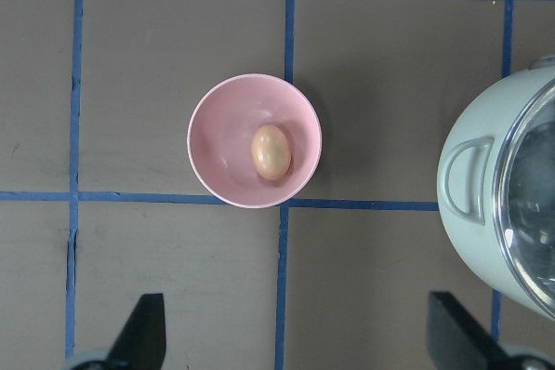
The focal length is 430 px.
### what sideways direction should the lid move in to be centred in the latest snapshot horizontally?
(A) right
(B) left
B

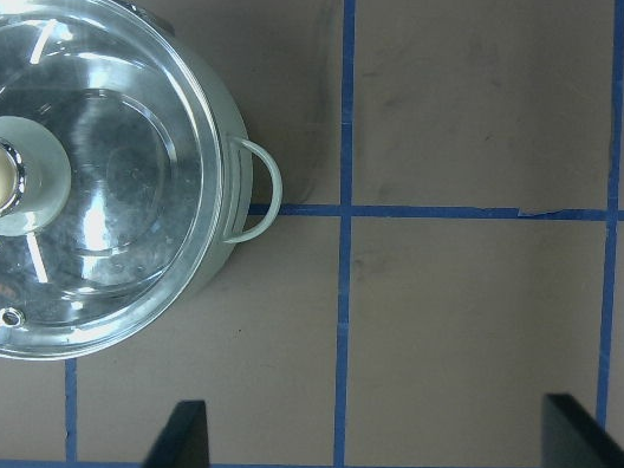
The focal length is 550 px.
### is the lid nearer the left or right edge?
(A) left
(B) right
A

